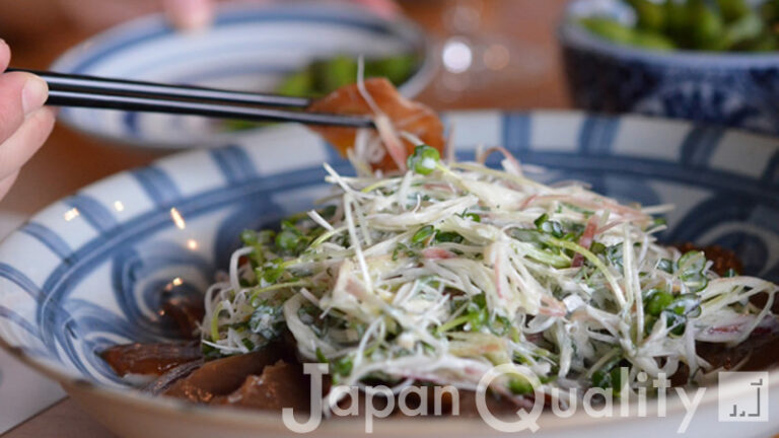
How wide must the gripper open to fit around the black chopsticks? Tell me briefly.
For the black chopsticks, the width is 0.008m.
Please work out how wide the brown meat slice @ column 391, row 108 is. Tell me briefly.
Measured across, the brown meat slice @ column 391, row 108 comes to 0.035m.
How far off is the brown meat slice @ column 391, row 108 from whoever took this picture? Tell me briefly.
In camera coordinates, the brown meat slice @ column 391, row 108 has a depth of 0.454m.
